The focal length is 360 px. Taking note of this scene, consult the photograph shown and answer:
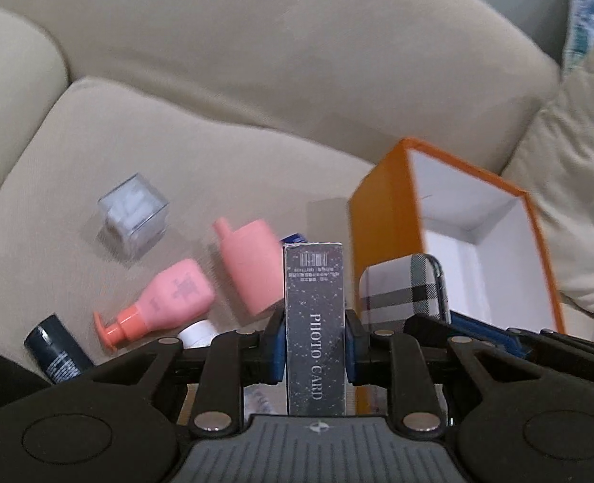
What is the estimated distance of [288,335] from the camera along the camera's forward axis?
0.112 meters

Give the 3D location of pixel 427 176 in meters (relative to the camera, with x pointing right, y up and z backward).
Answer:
(0.135, 0.067, -0.347)

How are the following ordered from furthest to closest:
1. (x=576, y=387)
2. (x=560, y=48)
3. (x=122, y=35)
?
1. (x=560, y=48)
2. (x=122, y=35)
3. (x=576, y=387)

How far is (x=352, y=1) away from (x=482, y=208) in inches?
11.46

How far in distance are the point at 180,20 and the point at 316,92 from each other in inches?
7.33

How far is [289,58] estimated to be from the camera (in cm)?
37.4

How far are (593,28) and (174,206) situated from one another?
0.682 meters

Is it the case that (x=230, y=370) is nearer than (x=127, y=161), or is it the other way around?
(x=230, y=370)

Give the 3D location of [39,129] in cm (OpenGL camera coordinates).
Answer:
(-28.1, 11.6, -29.7)

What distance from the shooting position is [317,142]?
17.49 inches

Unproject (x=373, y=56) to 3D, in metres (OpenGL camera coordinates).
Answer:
(0.089, 0.220, -0.379)

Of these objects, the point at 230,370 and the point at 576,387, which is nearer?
the point at 576,387

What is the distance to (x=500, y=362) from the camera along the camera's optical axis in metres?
0.074

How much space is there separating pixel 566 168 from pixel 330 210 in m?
0.341

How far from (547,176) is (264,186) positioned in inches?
15.02

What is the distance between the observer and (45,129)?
0.300 meters

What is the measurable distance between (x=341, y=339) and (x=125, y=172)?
0.933 feet

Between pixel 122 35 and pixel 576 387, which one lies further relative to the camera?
pixel 122 35

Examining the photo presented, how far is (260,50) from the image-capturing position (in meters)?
0.366

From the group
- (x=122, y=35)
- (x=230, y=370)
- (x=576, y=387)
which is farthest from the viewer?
(x=122, y=35)

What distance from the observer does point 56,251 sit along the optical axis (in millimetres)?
247

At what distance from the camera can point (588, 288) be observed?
17.76 inches

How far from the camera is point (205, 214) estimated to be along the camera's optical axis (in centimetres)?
31.9
